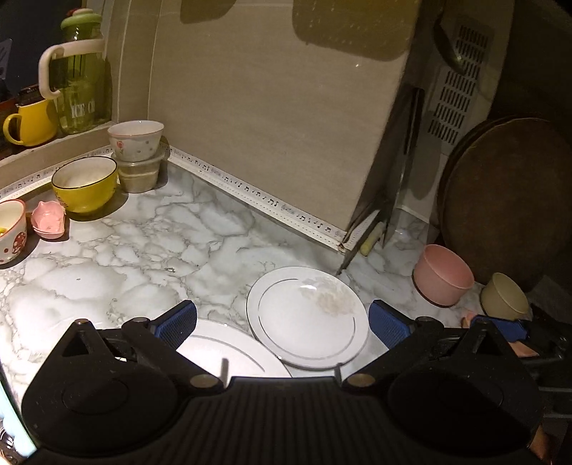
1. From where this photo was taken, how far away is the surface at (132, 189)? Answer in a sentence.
The surface at (132, 189) has a depth from the camera of 455 mm.
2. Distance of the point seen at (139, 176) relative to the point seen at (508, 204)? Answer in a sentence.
Between the point seen at (508, 204) and the point seen at (139, 176), the distance is 693 mm.
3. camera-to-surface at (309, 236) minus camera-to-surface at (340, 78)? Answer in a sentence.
From the viewpoint, the surface at (309, 236) is farther than the surface at (340, 78) by approximately 104 mm.
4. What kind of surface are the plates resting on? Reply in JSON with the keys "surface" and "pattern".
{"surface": "countertop", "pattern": "white and grey marble"}
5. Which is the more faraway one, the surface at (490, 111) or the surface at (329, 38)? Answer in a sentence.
Between the surface at (490, 111) and the surface at (329, 38), the object deeper in the scene is the surface at (490, 111).
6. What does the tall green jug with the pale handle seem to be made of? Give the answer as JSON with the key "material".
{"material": "plastic"}
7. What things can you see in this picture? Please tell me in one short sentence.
I can see white plates, several bowls and cups, a yellow mug, a green jug, a large dark round disc and a black gripper.
